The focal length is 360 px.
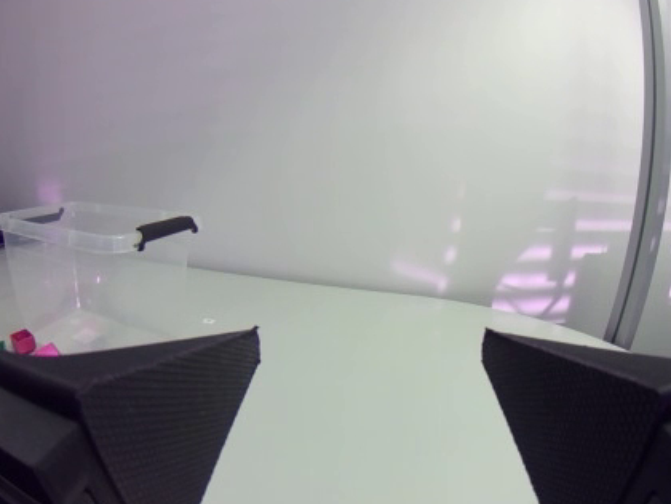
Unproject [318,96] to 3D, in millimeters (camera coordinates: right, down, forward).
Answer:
(-42, -334, 736)

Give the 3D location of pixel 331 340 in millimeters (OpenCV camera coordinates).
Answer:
(-8, 135, 550)

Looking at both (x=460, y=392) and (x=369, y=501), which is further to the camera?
(x=460, y=392)

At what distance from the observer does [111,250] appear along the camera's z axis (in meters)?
0.299

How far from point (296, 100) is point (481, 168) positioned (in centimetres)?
43.4

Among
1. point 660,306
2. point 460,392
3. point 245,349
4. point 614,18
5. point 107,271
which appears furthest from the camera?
point 660,306

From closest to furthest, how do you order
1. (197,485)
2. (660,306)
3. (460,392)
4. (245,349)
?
(197,485) → (245,349) → (460,392) → (660,306)

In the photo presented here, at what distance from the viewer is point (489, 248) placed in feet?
2.543

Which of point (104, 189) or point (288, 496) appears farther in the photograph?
point (104, 189)

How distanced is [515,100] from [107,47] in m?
1.064

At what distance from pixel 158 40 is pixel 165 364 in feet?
3.143

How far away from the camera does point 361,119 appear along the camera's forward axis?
74.0 centimetres

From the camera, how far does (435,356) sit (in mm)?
518

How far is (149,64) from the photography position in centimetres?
74.4

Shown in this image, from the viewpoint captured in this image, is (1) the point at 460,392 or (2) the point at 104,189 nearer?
(1) the point at 460,392

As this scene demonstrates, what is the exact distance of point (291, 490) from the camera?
0.257m

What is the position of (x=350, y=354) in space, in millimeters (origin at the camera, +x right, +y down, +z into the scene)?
(20, 147, 509)

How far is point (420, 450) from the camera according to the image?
0.316 meters

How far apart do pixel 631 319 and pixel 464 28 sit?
0.723 meters

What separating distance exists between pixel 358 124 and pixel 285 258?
33.7 cm

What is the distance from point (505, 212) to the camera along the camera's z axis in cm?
75.5

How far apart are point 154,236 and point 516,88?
2.539 feet

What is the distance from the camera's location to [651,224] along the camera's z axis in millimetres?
487
